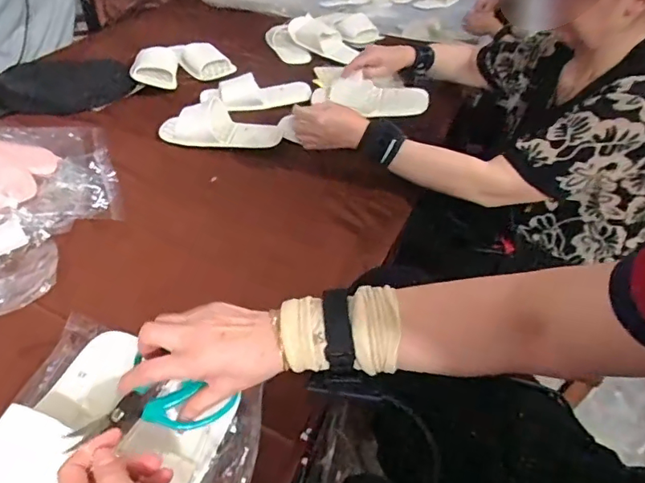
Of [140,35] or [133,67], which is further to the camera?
[140,35]

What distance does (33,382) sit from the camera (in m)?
0.514

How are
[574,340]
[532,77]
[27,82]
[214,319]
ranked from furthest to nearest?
[532,77], [27,82], [214,319], [574,340]

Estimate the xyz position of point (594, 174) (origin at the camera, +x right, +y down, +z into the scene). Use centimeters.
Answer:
(41.5, -10.4, 76.2)

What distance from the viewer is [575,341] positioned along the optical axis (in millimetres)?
391

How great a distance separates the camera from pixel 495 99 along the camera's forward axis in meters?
1.335

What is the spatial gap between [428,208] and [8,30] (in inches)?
45.18

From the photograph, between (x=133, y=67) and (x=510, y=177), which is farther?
(x=133, y=67)

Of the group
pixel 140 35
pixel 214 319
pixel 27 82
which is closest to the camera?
pixel 214 319

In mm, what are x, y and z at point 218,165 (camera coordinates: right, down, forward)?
(-180, -131, 830)

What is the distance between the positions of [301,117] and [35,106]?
1.824 feet

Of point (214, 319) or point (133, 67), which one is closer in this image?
point (214, 319)

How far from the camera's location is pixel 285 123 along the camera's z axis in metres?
0.901

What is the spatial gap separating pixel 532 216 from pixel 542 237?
0.056 metres

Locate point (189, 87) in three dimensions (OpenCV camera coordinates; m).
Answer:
(-0.294, -0.342, 1.051)

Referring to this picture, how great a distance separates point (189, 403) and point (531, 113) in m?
1.000

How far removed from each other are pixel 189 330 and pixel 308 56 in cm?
96.1

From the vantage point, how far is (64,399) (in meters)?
0.504

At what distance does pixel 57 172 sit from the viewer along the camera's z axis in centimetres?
77.8

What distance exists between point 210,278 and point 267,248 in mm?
87

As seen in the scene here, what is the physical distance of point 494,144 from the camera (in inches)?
57.96

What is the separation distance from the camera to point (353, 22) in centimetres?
128.9

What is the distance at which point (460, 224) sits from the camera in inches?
37.81
